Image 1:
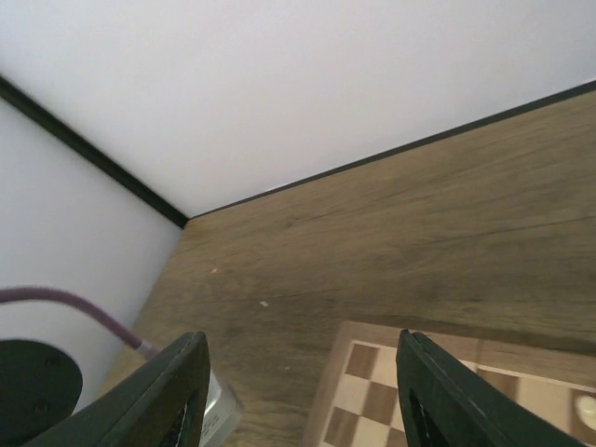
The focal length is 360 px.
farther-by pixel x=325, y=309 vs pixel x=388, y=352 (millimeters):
114
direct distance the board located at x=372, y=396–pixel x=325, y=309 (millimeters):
142
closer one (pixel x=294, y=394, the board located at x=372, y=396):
board located at x=372, y=396
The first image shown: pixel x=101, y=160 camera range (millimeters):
817
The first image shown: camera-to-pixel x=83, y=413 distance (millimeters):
56
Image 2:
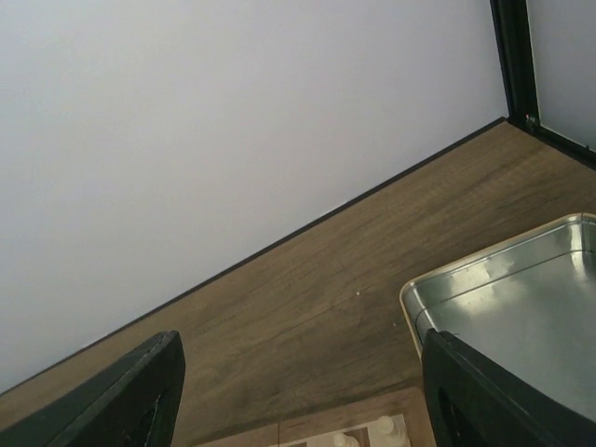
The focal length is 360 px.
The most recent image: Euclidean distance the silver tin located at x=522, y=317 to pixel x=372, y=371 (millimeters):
153
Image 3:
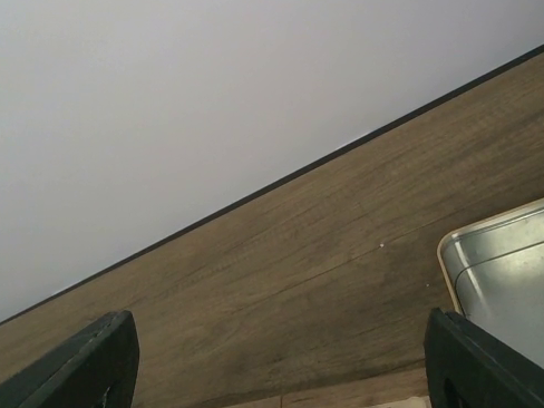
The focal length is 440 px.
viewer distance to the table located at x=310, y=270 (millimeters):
470
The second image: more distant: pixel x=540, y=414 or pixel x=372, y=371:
pixel x=372, y=371
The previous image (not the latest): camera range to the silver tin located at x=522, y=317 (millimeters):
336
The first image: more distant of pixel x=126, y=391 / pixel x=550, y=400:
pixel x=550, y=400
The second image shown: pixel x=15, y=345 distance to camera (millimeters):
691
